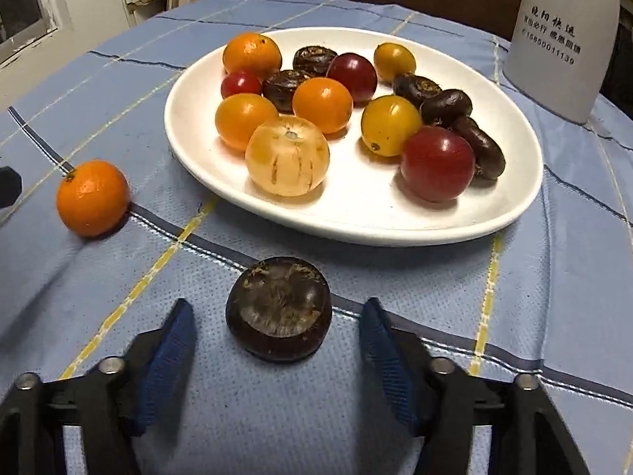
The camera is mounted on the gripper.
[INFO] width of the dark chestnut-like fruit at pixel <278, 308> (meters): 0.041
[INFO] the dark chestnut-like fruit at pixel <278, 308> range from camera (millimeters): 113
